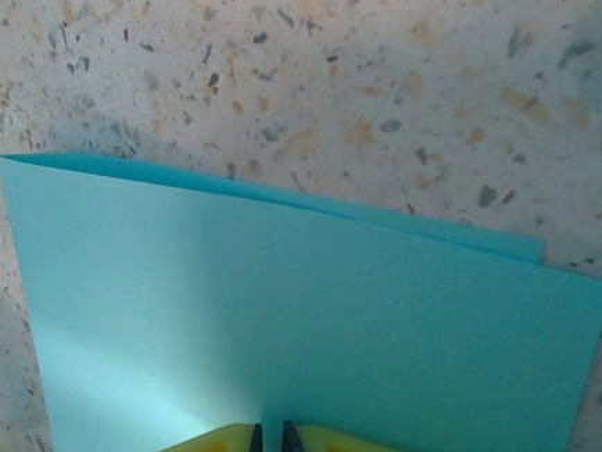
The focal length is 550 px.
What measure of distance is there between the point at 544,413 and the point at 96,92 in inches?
3.50

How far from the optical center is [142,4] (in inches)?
3.49

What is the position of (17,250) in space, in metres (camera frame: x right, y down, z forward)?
(-0.064, 0.005, 0.118)

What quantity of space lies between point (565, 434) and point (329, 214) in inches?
1.59

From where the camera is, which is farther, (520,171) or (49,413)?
(49,413)

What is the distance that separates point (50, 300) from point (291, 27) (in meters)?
0.080

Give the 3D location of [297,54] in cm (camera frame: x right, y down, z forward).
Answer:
(-0.1, -2.4, 7.6)

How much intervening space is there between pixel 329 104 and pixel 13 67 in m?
0.075

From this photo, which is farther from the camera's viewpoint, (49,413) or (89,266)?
(49,413)

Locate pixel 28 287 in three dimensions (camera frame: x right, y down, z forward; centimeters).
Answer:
(-6.2, 1.4, 12.0)

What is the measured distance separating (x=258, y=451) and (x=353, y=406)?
0.016 m

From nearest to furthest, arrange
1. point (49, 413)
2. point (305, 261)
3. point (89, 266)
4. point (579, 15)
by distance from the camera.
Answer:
1. point (579, 15)
2. point (305, 261)
3. point (89, 266)
4. point (49, 413)

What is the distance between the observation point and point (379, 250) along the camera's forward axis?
73 millimetres

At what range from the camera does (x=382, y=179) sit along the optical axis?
0.073m

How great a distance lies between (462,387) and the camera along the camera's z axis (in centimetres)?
7.1

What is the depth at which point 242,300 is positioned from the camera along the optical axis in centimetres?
8.7

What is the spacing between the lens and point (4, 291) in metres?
0.133

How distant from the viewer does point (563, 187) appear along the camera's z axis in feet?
0.204

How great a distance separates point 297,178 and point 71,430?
9.2 cm

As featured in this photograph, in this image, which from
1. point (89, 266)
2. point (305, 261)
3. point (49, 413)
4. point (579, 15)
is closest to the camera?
point (579, 15)

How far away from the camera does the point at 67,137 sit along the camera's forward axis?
0.350ft

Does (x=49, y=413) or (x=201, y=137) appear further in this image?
(x=49, y=413)

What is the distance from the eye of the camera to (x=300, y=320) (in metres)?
0.082
